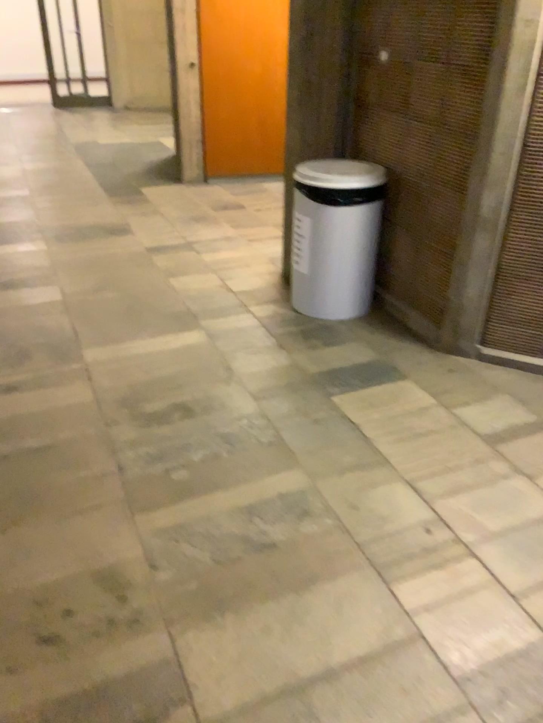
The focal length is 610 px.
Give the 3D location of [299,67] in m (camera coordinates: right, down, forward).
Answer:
(0.15, -1.48, 3.13)

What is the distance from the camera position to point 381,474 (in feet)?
6.95

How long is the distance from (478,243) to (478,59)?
72cm

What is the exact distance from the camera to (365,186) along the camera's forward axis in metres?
2.85

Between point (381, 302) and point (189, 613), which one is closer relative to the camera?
point (189, 613)

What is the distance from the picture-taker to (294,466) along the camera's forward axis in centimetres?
216

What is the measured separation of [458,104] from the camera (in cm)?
255

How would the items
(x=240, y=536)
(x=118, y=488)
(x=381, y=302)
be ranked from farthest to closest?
(x=381, y=302) > (x=118, y=488) > (x=240, y=536)

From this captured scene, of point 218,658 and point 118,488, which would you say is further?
point 118,488

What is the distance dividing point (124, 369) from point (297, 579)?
1371mm

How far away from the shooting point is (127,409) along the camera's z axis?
2461mm

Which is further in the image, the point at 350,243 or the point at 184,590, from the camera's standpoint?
the point at 350,243

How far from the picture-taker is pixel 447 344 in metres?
2.86

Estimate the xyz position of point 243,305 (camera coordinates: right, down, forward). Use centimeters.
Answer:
(-15, -27, 335)

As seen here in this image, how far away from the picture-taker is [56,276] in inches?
146

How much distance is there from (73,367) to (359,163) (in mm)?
1773

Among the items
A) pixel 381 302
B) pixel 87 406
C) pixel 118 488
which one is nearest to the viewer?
pixel 118 488

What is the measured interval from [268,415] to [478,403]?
2.86 ft

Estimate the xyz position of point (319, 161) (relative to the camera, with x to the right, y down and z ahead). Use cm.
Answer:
(27, -105, 330)

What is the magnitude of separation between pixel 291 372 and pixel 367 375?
0.34m

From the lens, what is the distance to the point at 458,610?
163cm

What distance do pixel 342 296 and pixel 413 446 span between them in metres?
1.04

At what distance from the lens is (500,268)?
2.57m
